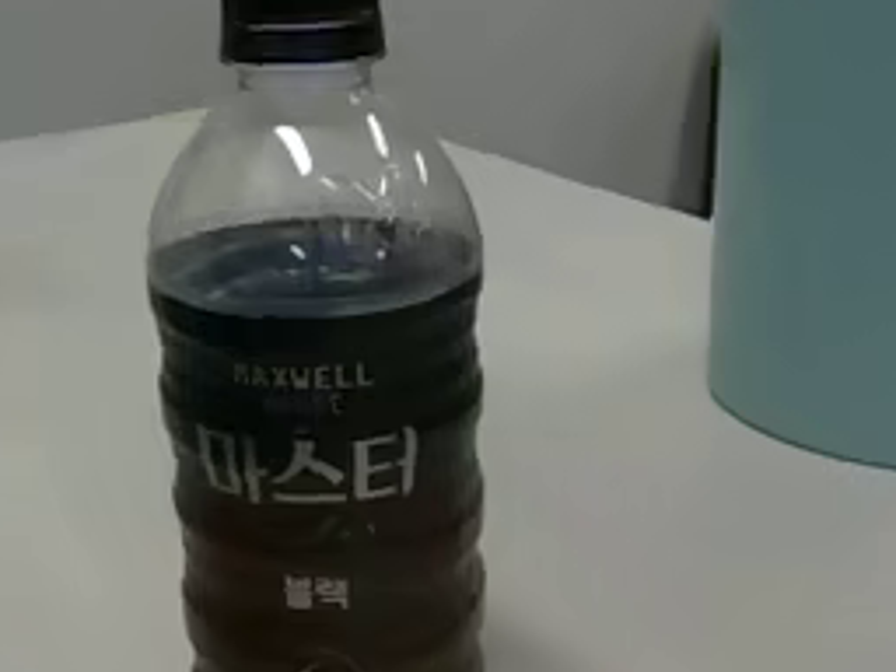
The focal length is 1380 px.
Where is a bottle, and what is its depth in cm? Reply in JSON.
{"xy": [320, 414], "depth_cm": 26.2}
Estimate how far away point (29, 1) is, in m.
1.396
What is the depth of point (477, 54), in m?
1.757
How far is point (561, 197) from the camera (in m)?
0.766
